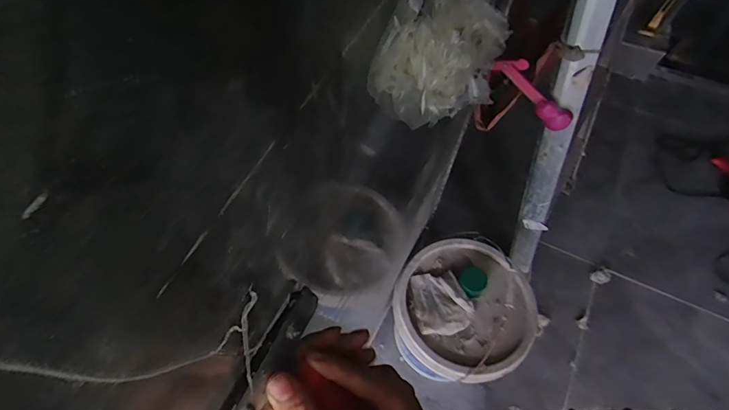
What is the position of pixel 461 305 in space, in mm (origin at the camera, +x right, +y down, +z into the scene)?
(249, 261, 1146)

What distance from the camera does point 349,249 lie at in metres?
1.217

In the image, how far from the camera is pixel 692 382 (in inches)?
55.50

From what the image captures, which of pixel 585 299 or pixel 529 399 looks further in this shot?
pixel 585 299

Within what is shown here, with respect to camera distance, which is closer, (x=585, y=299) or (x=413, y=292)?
(x=413, y=292)

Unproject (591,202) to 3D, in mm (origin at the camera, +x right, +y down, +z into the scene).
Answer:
(886, -12, 1744)

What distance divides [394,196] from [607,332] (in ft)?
2.857

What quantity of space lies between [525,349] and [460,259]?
0.867ft

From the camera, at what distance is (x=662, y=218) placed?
66.06 inches

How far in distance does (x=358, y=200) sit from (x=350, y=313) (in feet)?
1.052

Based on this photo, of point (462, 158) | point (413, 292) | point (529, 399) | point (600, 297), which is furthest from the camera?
point (462, 158)

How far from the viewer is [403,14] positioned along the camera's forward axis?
198mm

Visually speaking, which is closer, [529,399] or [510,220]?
[529,399]

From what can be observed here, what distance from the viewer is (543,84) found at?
94.1 cm

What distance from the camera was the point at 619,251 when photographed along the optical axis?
1.654 m

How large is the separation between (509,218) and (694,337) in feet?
2.141

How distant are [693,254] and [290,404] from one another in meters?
1.804

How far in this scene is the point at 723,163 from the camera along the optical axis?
1.748m

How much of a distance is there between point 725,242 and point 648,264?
26.8 cm

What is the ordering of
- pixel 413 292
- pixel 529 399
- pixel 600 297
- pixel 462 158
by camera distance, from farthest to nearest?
pixel 462 158 → pixel 600 297 → pixel 529 399 → pixel 413 292

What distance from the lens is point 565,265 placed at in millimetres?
1644

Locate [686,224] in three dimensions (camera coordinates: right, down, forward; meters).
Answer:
(1.166, 0.068, 1.651)

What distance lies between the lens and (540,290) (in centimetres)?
160.4
